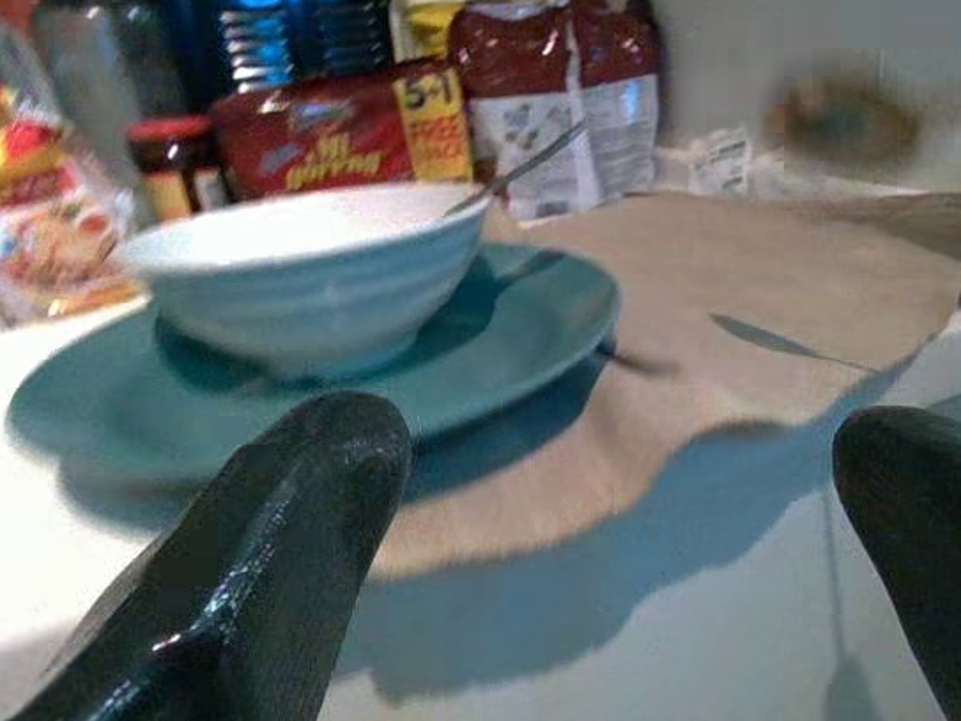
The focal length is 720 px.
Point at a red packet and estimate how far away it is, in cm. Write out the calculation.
Pixel: (337, 124)
Opposite edges: (218, 140), (465, 119)
Size in the image = √((465 - 218)² + (140 - 119)²) = 248 px
True size ≈ 17.7 cm
Depth = focal length × true size / size in the image = 720 × 17.7 / 248 = 51.4 cm
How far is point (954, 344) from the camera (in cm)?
31.4
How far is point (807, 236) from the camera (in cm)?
43.6
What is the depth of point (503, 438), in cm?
25.1
